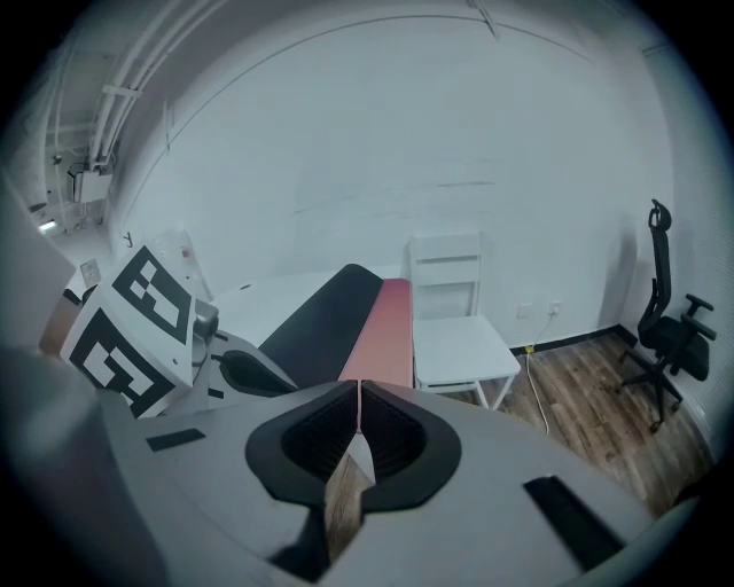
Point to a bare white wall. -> (380, 148)
